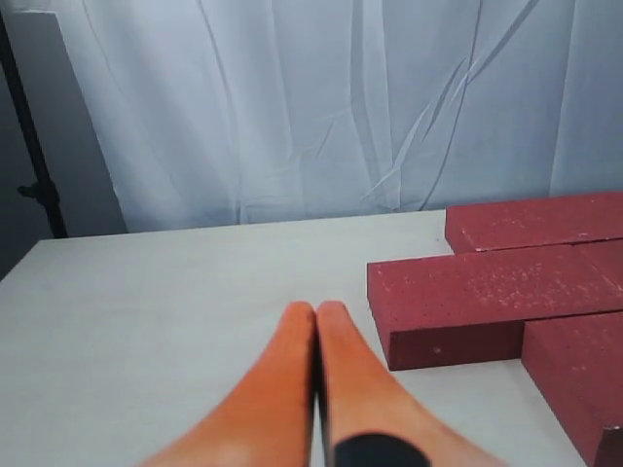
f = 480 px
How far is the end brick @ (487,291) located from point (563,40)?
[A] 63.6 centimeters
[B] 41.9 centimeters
B
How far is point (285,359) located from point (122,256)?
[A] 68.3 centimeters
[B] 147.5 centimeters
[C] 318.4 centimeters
A
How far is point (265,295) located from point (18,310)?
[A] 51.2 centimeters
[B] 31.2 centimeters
B
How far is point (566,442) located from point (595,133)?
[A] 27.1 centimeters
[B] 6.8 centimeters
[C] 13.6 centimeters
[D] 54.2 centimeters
D
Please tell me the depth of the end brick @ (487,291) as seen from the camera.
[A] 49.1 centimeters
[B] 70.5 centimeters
A
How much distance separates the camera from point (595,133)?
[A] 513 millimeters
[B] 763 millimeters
B
